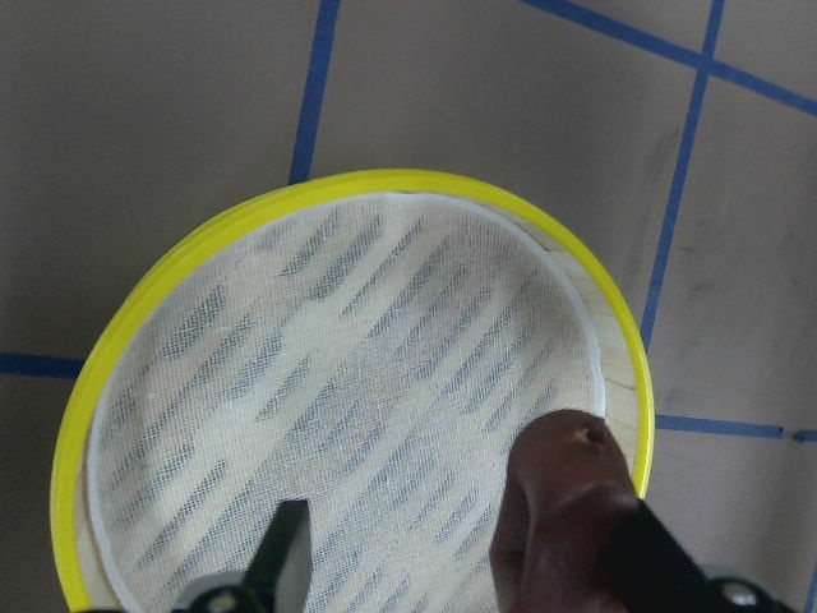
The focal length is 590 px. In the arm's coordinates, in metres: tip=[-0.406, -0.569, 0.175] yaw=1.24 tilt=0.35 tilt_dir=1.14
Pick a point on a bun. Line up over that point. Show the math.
Bun: pixel (562, 505)
Where the gripper would land: (370, 422)
Error right in the picture ≈ 0.011 m
Error up in the picture ≈ 0.018 m (measured parallel to the ground, though from here the point appears below the landing spot)
Picture right, in the arm's axes = (cos(yaw), sin(yaw)) = (cos(1.24), sin(1.24)) = (0.325, 0.946)
Picture up, in the arm's axes = (-sin(yaw), cos(yaw)) = (-0.946, 0.325)
Move = error right × picture right + error up × picture up = 0.011 × (0.325, 0.946) + 0.018 × (-0.946, 0.325) = (-0.013, 0.016) m
Goal = tip + move = (-0.406, -0.569) + (-0.013, 0.016) = (-0.419, -0.553) m
Length of the move = √((-0.013)² + 0.016²) = 0.021 m
Lined up to begin with (within 0.02 m)? 0.021 ≥ 0.02, so no
